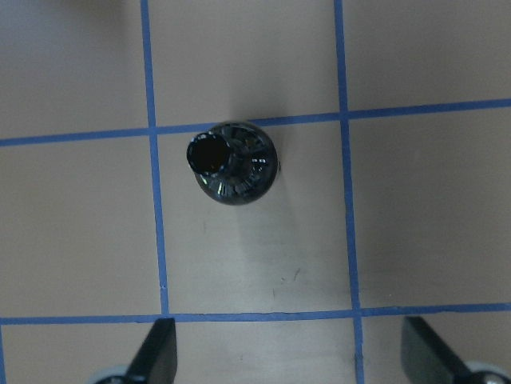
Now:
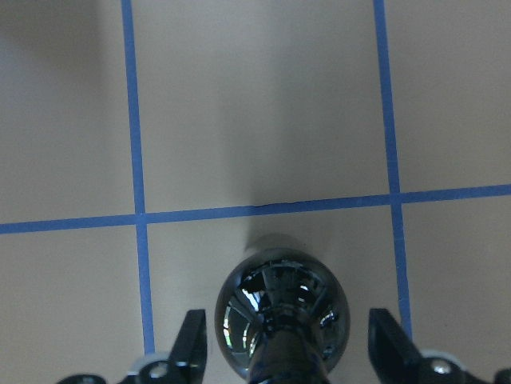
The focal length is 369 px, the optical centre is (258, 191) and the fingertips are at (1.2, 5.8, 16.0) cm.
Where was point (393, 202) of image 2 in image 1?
[342, 119]
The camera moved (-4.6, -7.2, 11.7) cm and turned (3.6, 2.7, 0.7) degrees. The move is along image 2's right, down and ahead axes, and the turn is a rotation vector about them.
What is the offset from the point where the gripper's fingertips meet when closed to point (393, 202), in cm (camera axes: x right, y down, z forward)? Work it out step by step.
In image 1: (342, 119)
Lens distortion: small
With the camera's turn undone = (342, 119) rotated by (-3.6, -2.7, -0.7) degrees = (322, 142)
Shift in x = 322 − 393 = -71 px
Pixels from centre = 322 − 258 = 64 px
Depth = (focal length × move right − pixels from centre × move ahead) / shift = (369 × (-4.6) − 64 × 11.7) / (-71) = (-1697.4 − 748.8) / (-71) = -2446.2 / (-71) = 34.5 cm
Right of the camera = (x − centre x) × depth / focal length = (393 − 258) × 34.5 / 369 = 12.6 cm
Down from the camera = (y − centre y) × depth / focal length = (202 − 191) × 34.5 / 369 = 1.0 cm
From the fingertips = (right, down, depth) − fingertips = (12.6, 1.0, 34.5) − (1.2, 5.8, 16.0) = (11.4, -4.8, 18.5) cm
Between the fingers? no
